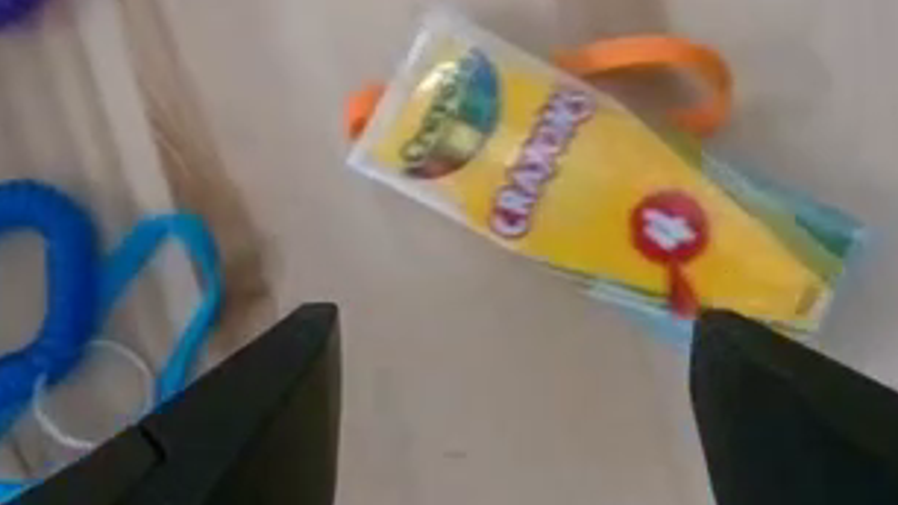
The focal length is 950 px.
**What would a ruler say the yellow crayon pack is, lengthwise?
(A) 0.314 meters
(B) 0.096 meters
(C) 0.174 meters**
(B) 0.096 meters

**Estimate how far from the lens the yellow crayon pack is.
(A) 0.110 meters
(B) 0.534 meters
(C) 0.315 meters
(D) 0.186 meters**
(D) 0.186 meters

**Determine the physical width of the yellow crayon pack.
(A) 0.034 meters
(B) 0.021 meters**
(A) 0.034 meters

